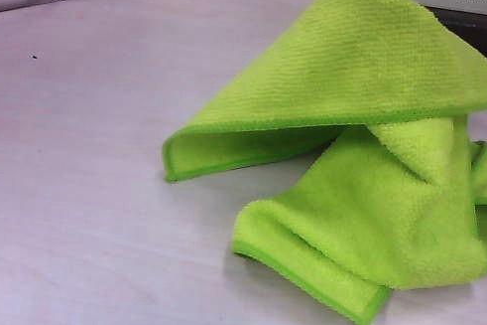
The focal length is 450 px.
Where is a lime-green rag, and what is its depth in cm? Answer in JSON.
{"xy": [407, 205], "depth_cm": 19.3}
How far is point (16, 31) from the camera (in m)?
0.38
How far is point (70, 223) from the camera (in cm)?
24.2
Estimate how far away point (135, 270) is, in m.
0.22
